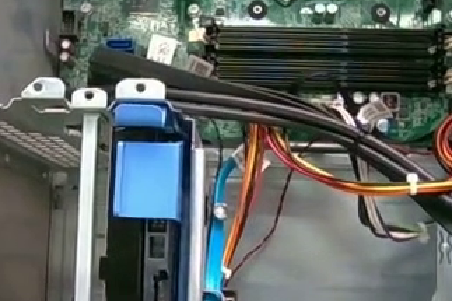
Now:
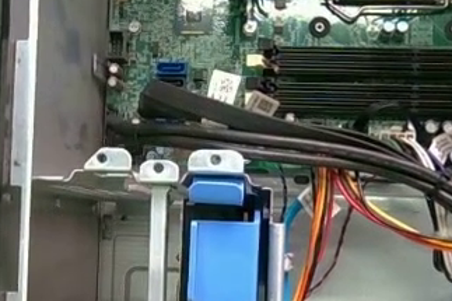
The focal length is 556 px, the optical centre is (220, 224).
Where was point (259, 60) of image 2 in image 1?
[200, 36]
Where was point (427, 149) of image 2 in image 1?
[354, 115]
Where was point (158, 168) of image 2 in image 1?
[89, 96]
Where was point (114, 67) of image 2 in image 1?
[65, 43]
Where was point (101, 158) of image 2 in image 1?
[37, 87]
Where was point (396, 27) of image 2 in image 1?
[327, 9]
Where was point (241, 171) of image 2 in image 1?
[163, 98]
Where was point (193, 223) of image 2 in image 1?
[119, 143]
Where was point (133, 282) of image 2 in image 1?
hidden
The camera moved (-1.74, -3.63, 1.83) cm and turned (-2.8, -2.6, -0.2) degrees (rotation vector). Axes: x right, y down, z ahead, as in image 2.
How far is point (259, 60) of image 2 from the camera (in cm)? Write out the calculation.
Same point in image 1: (200, 36)
Lens distortion: small
Without the rotation = (200, 36) rotated by (2.8, 2.6, 0.2) degrees = (226, 5)
Parallax in y = 5 - 60 = -55 px
Pixels from centre = 5 - 224 = -219 px
Depth = (focal length × move down - pixels from centre × move ahead) / parallax = (556 × (-3.63) - (-219) × 1.83) / (-55) = (-2018.28 - (-400.77)) / (-55) = -1617.51 / (-55) = 29.4 cm
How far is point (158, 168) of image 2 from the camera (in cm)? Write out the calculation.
Same point in image 1: (89, 96)
Lens distortion: small
Without the rotation = (89, 96) rotated by (2.8, 2.6, 0.2) degrees = (114, 68)
Parallax in y = 68 - 168 = -100 px
Pixels from centre = 68 - 224 = -156 px
Depth = (focal length × move down - pixels from centre × move ahead) / parallax = (556 × (-3.63) - (-156) × 1.83) / (-100) = (-2018.28 - (-285.48)) / (-100) = -1732.8 / (-100) = 17.3 cm
